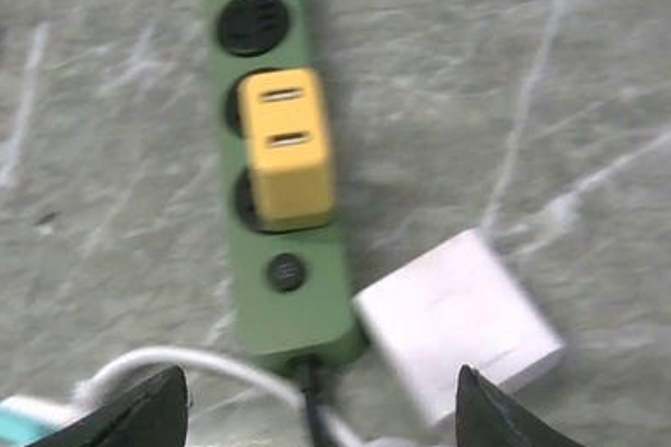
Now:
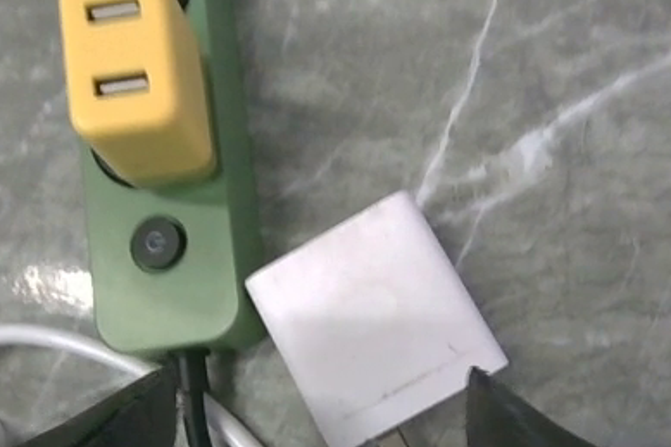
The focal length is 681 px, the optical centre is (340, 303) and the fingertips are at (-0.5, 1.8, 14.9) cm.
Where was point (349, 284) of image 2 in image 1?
[437, 293]
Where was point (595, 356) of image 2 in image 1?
[627, 355]
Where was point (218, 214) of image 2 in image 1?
[333, 250]
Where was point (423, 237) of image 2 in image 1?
[492, 258]
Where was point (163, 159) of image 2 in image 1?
[305, 200]
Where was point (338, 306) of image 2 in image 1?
[431, 309]
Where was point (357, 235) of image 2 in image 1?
[441, 258]
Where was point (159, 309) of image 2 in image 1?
[287, 321]
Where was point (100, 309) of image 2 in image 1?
[240, 324]
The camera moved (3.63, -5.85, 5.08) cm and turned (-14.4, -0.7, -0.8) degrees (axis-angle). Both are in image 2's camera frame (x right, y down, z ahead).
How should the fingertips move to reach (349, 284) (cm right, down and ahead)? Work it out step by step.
Same point in image 1: (437, 293)
Lens distortion: small
Corrected for the turn = (437, 293) rotated by (14.4, 0.7, 0.8) degrees = (451, 119)
Disparity in y = 119 - 284 = -165 px
Pixels from centre = 119 - 303 = -184 px
Depth = (focal length * move down - pixels from centre * move ahead) / disparity = (681 * (-5.85) - (-184) * 5.08) / (-165) = (-3983.85 - (-934.72)) / (-165) = -3049.13 / (-165) = 18.5 cm
Right of the camera = (x - centre x) * depth / focal length = (349 - 340) * 18.5 / 681 = 0.2 cm
Down from the camera = (y - centre y) * depth / focal length = (284 - 303) * 18.5 / 681 = -0.5 cm
From the fingertips = (right, down, depth) - fingertips = (0.2, -0.5, 18.5) - (-0.5, 1.8, 14.9) = (0.7, -2.3, 3.6) cm
Is that point where the fingertips would close? no
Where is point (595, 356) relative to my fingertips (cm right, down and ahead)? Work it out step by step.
Same point in image 1: (627, 355)
Lens distortion: small
Corrected for the turn = (627, 355) rotated by (14.4, 0.7, 0.8) degrees = (641, 187)
Disparity in y = 187 - 356 = -169 px
Pixels from centre = 187 - 303 = -116 px
Depth = (focal length * move down - pixels from centre * move ahead) / disparity = (681 * (-5.85) - (-116) * 5.08) / (-169) = (-3983.85 - (-589.28)) / (-169) = -3394.57 / (-169) = 20.1 cm
Right of the camera = (x - centre x) * depth / focal length = (595 - 340) * 20.1 / 681 = 7.5 cm
Down from the camera = (y - centre y) * depth / focal length = (356 - 303) * 20.1 / 681 = 1.6 cm
From the fingertips = (right, down, depth) - fingertips = (7.5, 1.6, 20.1) - (-0.5, 1.8, 14.9) = (8.0, -0.2, 5.2) cm
Is that point where the fingertips would close? no
